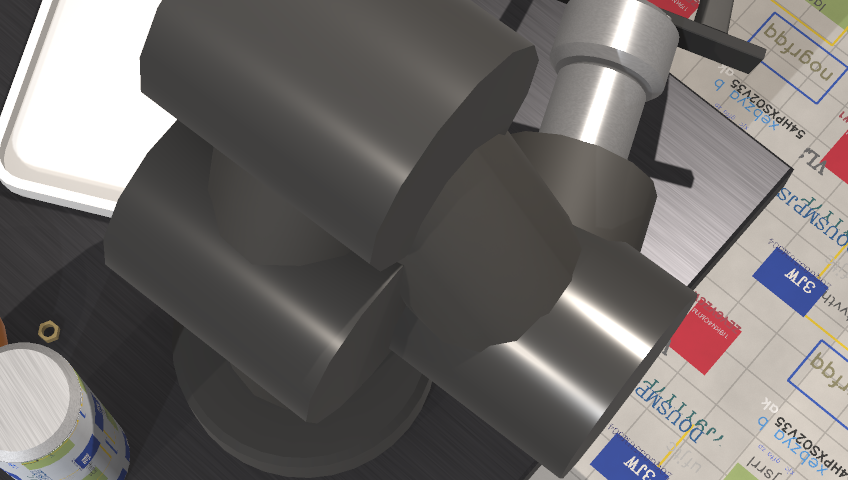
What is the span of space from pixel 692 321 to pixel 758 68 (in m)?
0.264

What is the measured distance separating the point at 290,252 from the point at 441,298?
0.065 meters

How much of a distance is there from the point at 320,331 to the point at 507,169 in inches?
3.78

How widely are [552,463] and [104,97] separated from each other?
0.347 m

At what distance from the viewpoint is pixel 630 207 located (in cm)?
71.4

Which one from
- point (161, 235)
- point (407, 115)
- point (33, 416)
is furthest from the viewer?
point (33, 416)

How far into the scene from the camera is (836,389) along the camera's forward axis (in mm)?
1483

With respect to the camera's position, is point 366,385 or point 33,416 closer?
point 33,416

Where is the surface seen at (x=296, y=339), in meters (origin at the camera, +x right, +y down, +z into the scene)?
(-0.050, 0.039, 0.640)

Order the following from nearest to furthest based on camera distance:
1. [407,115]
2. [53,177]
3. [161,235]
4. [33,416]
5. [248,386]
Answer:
[407,115] < [161,235] < [33,416] < [248,386] < [53,177]

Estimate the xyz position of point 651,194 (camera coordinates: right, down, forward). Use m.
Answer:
(0.101, -0.020, 0.729)

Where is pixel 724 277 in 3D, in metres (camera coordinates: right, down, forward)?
(0.277, 0.035, 1.517)

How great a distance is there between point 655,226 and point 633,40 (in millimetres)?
161

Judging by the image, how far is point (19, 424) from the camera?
702 mm

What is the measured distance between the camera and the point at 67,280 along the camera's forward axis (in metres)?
0.863

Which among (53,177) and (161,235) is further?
(53,177)

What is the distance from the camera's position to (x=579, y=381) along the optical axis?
67.0 centimetres

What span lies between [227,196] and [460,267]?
9.4 centimetres

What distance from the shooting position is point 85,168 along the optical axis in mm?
880

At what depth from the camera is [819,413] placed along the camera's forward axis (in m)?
1.476

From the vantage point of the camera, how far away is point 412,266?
64.0 cm

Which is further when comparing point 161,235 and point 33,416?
point 33,416

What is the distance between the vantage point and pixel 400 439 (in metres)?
0.836
